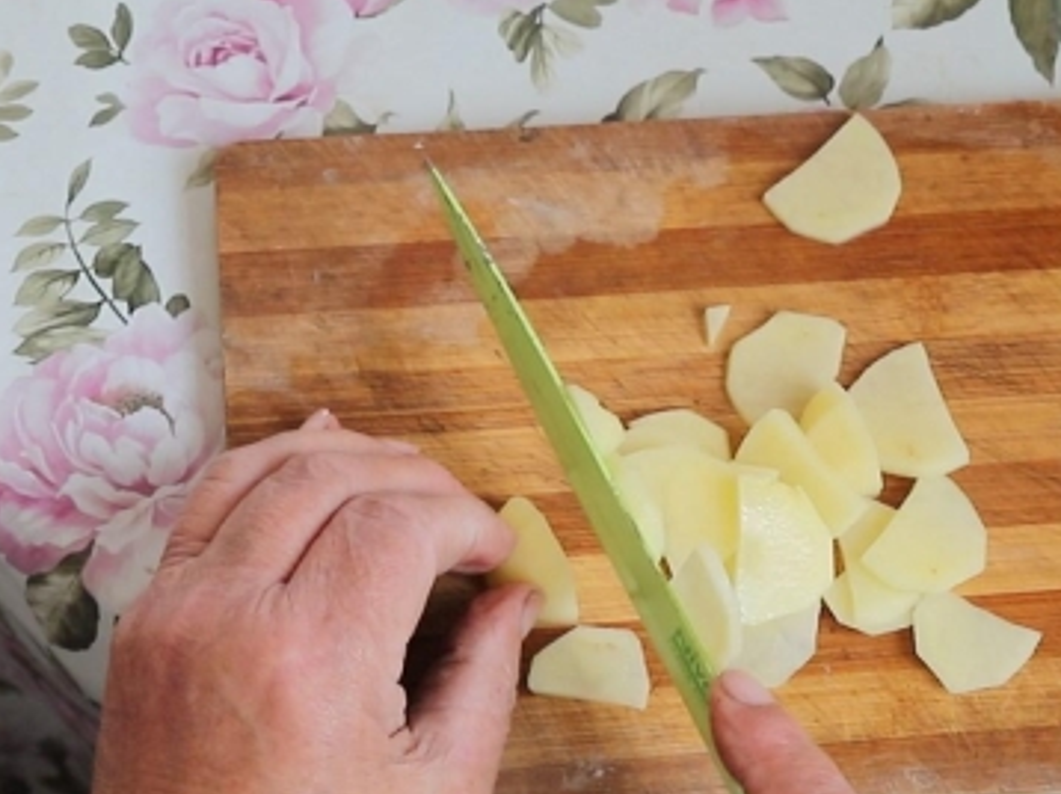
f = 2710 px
distance from camera to the paring knife at 603,511? In centimetres, please. A rough figure will do. Reply in plain English.
From the viewpoint of this photo, the paring knife at 603,511 is 66 cm away.

Depth reading at the diced potato piece at 840,188? In centimetres, please. A rough figure will do. Reply in plain English.
The diced potato piece at 840,188 has a depth from the camera of 73 cm.

Does a 1 cm opening suffice to grasp the diced potato piece at 840,188 across its width?
no

